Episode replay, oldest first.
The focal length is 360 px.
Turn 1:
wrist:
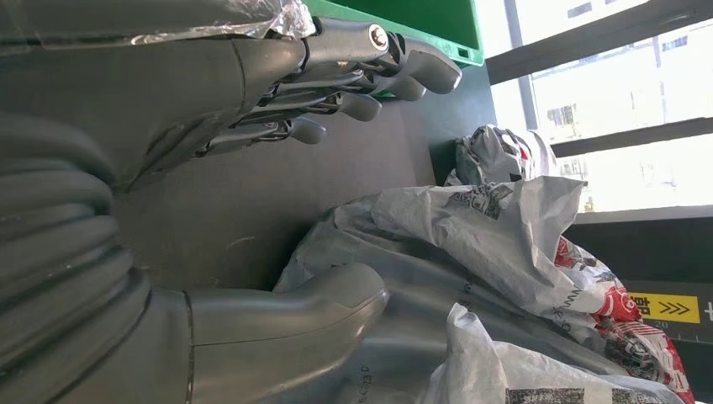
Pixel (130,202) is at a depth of 18.3 centimetres.
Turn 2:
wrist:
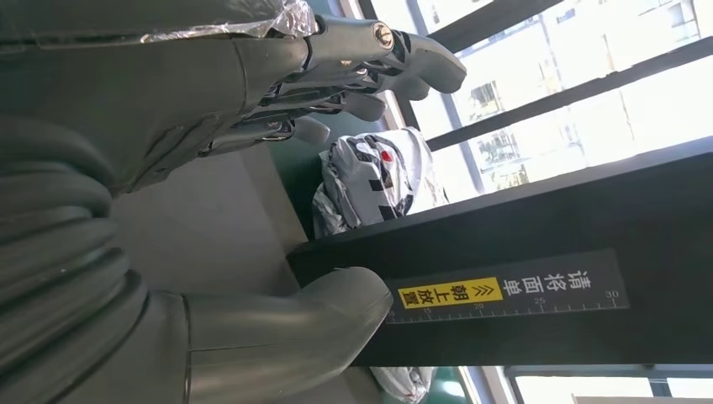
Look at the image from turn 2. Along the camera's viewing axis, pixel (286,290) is 38.6 centimetres out.
